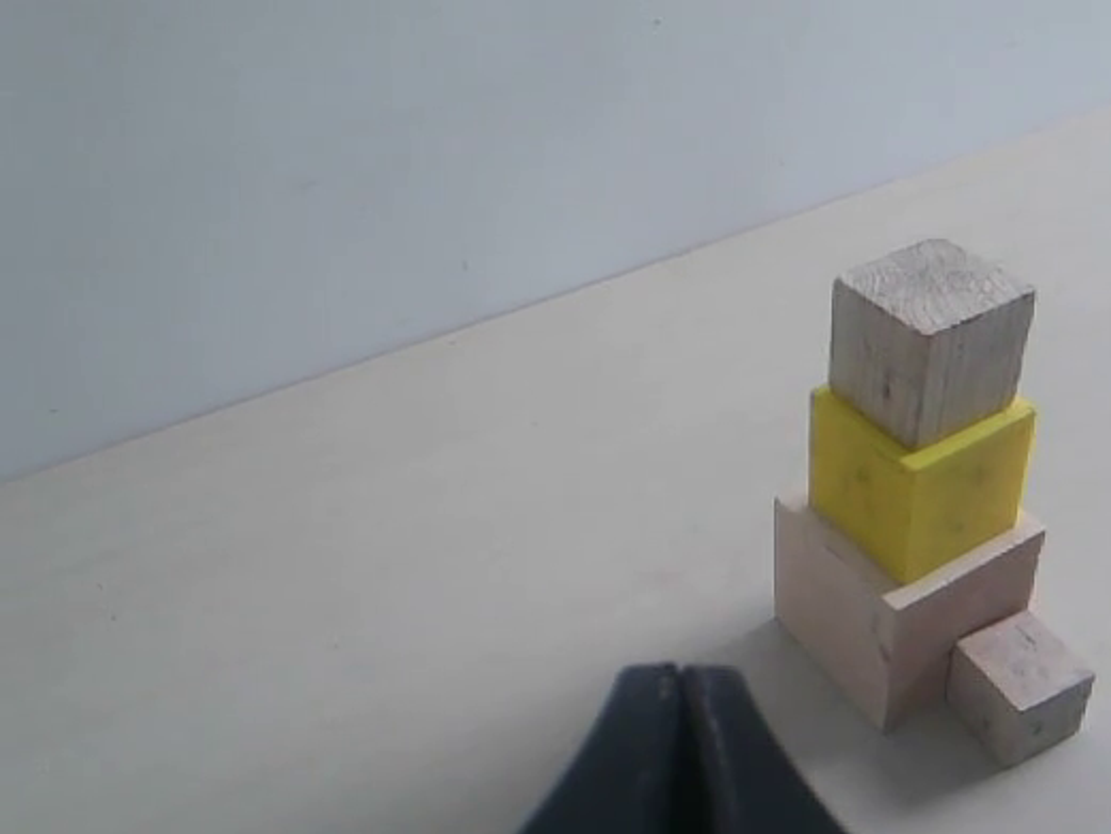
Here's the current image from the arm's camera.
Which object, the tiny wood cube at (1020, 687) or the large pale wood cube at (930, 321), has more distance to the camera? tiny wood cube
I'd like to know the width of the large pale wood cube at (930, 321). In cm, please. 6.2
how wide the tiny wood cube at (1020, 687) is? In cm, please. 4.9
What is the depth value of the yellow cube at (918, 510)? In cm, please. 35.2
